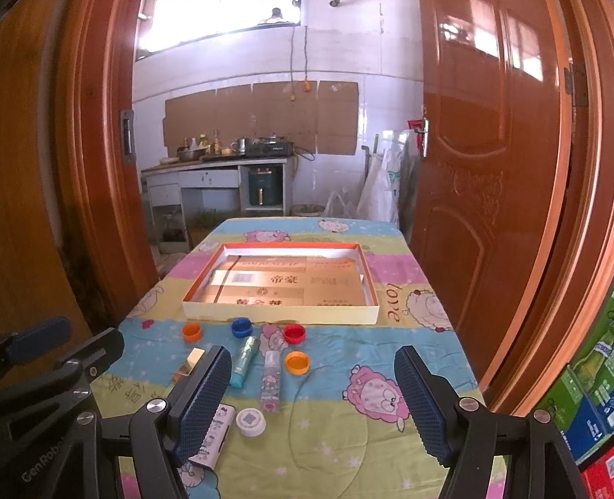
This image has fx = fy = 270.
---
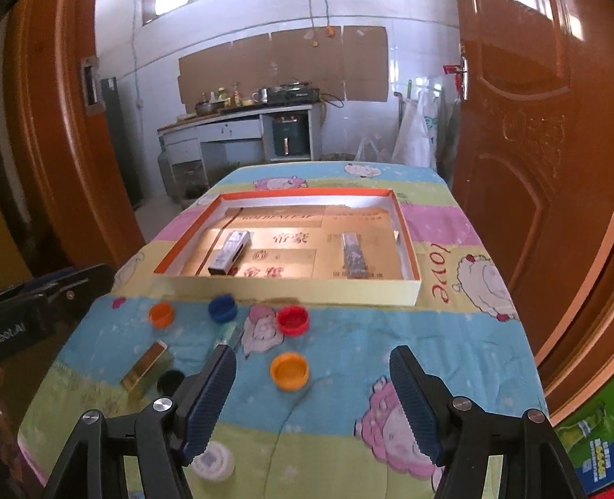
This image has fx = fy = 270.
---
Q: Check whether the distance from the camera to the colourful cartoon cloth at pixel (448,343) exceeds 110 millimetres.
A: yes
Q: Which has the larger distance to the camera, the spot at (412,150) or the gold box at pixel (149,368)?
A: the spot at (412,150)
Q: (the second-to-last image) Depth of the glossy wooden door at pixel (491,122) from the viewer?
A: 562 millimetres
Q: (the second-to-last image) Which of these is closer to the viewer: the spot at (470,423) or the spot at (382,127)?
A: the spot at (470,423)
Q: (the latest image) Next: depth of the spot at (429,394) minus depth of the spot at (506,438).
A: 24 millimetres
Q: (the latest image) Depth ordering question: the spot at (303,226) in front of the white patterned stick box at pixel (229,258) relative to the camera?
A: no
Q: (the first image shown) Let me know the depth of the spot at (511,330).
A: 509 millimetres
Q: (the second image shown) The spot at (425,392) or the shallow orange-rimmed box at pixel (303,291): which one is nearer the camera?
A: the spot at (425,392)
